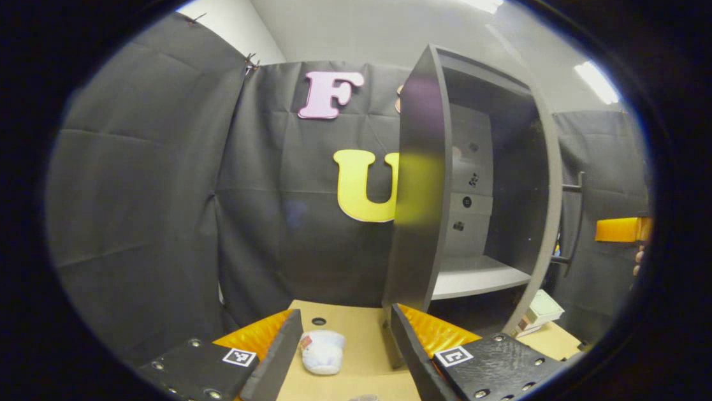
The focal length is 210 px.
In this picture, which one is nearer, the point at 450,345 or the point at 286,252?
the point at 450,345

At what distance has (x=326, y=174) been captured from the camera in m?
0.793

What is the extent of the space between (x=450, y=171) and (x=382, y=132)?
546mm

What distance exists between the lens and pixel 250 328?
9.7 cm

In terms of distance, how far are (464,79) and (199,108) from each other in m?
0.930

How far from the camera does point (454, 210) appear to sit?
0.646 metres

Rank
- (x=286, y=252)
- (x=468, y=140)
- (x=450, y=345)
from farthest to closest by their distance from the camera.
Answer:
(x=286, y=252) → (x=468, y=140) → (x=450, y=345)

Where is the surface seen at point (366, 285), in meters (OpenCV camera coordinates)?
(0.049, 0.411, 0.803)

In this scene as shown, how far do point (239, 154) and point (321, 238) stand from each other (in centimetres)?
53.8

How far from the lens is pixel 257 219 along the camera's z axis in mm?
759

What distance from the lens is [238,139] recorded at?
0.752m

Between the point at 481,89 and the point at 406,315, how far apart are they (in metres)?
0.650

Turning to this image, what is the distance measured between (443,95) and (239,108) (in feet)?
2.891

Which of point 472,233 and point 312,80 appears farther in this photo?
point 312,80

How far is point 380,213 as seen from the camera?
793mm

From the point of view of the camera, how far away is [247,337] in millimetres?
86

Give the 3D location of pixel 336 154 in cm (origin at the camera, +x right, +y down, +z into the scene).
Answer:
(-7.8, -20.8, 79.1)

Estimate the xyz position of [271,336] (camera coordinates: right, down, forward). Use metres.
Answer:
(-0.053, 0.098, 0.093)

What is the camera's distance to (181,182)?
1.729 feet

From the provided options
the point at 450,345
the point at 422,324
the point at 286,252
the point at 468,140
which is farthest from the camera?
the point at 286,252

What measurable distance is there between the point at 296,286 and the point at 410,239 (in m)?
0.601

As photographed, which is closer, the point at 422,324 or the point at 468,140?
the point at 422,324

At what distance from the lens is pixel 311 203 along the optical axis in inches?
31.07
